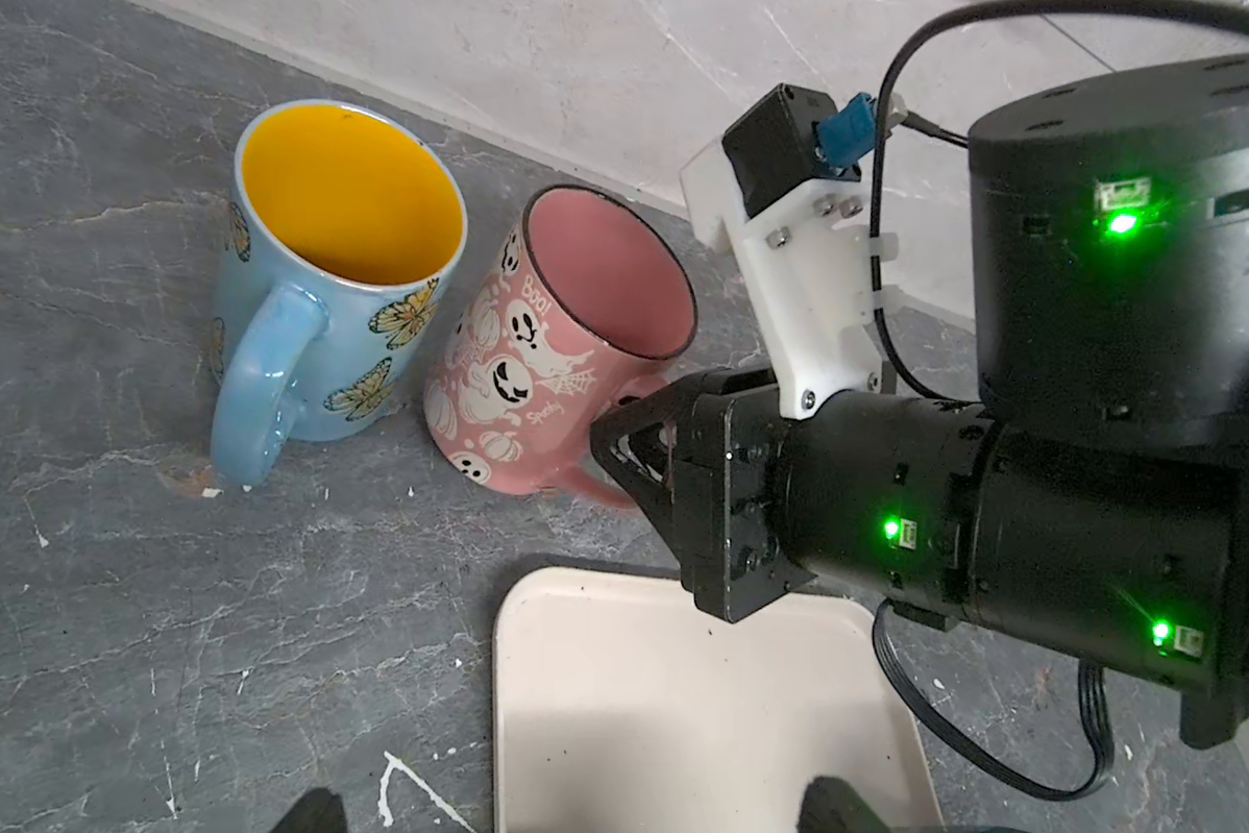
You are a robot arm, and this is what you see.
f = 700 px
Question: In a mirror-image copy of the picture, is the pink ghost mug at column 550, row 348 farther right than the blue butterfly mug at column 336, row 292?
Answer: No.

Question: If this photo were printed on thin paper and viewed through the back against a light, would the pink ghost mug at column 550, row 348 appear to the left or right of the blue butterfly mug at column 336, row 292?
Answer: Left.

